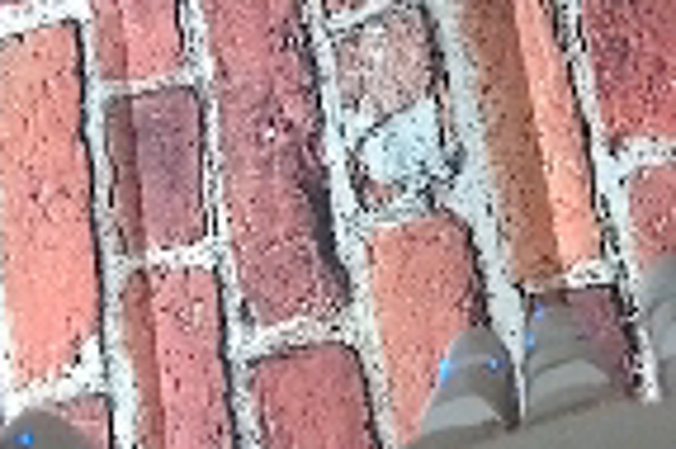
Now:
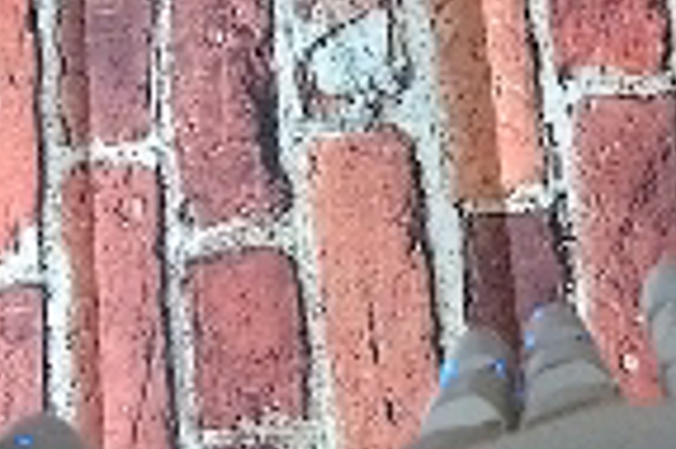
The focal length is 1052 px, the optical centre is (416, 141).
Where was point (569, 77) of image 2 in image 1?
[621, 149]
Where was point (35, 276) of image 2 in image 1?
[99, 386]
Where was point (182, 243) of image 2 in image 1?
[244, 343]
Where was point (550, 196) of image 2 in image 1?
[610, 269]
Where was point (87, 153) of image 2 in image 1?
[144, 259]
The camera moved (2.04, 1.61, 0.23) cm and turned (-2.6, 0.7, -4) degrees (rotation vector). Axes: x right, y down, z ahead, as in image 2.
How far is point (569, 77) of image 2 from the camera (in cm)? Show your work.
Match in image 1: (621, 149)
Lens distortion: small
Corrected for the turn = (621, 149) rotated by (2.6, -0.7, 4) degrees = (608, 115)
Disparity in x = 608 - 569 = 39 px
Pixels from centre = 608 - 416 = 192 px
Depth = (focal length * move right - pixels from centre * move ahead) / disparity = (1052 * 2.04 - 192 * 0.23) / 39 = (2146.08 - 44.16) / 39 = 2101.92 / 39 = 53.9 cm
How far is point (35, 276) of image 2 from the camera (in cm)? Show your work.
Match in image 1: (99, 386)
Lens distortion: small, but non-square pixels can throw off triangulation
Depth by eye ≈ 56.2 cm
